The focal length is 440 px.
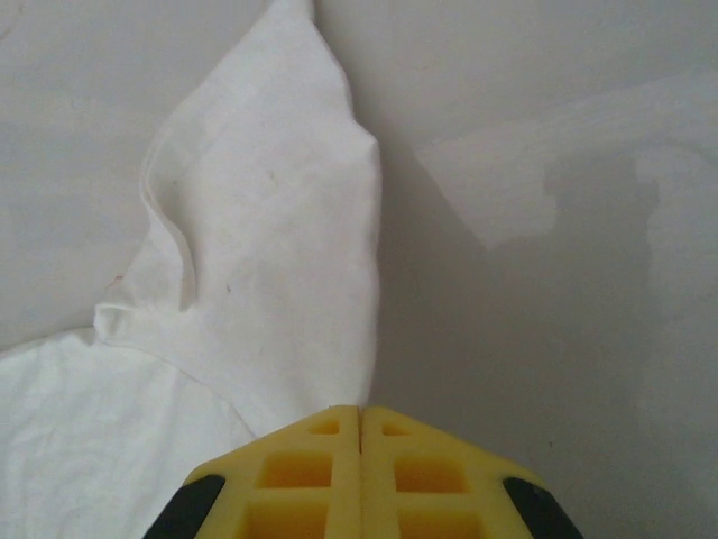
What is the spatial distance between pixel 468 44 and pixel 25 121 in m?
0.275

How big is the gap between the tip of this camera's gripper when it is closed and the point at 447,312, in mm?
90

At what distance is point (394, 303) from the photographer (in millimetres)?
185

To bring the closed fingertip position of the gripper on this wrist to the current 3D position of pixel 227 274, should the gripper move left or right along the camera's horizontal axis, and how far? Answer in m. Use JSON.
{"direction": "left", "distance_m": 0.064}

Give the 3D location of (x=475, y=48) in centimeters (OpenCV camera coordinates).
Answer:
(4.2, -7.8, 15.5)

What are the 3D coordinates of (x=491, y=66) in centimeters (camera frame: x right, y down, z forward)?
(4.7, -7.1, 15.3)

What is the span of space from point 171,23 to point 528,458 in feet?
0.827

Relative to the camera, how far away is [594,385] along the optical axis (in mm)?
156

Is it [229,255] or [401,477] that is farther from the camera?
[229,255]

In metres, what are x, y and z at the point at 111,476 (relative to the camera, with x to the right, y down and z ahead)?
(-0.167, 0.141, 0.298)

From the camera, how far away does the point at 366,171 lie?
167 millimetres

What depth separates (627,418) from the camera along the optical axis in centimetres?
15.3

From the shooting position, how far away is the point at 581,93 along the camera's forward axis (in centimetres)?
14.3

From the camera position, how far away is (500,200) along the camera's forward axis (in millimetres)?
160

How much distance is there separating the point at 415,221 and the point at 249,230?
7.7cm

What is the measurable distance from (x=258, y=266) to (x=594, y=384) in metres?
0.144

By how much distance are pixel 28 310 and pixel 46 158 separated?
0.368 ft

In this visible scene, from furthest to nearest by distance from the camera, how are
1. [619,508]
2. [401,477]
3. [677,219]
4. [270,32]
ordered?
[270,32] > [619,508] > [677,219] > [401,477]

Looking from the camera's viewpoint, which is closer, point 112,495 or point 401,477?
point 401,477

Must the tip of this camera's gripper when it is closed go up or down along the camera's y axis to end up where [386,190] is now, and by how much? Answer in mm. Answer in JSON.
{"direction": "up", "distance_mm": 66}

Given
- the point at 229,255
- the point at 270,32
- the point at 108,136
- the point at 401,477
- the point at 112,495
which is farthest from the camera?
the point at 112,495

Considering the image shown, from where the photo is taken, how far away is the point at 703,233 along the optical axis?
13.5cm

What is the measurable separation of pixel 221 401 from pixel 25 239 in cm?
18.7

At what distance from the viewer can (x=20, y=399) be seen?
33.6 cm

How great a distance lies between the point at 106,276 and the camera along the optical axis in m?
0.265

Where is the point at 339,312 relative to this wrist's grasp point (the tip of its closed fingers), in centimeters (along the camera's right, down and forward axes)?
(-0.8, -1.6, 8.5)
